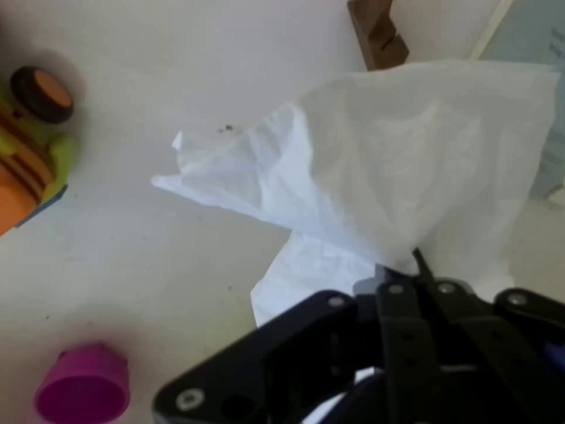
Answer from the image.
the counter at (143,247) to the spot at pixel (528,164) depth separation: 14.9 centimeters.
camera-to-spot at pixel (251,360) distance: 9.7 centimeters.
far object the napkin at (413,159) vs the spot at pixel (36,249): The spot at pixel (36,249).
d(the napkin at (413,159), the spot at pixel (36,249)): 24.7 centimeters.
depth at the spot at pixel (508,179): 14.8 centimeters.
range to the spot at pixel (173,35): 23.0 centimeters.
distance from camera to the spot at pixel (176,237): 29.5 centimeters.
